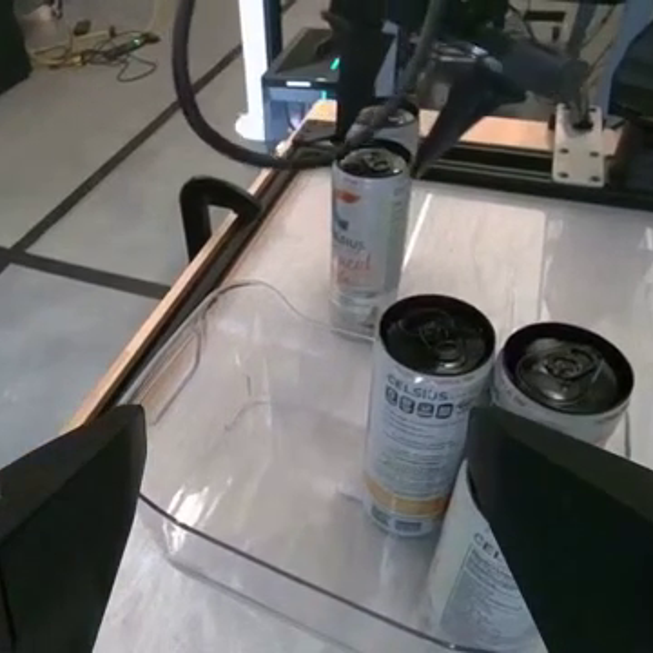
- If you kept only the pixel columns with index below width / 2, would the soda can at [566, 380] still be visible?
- No
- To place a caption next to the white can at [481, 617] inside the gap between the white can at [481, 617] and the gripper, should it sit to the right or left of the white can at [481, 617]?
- Left
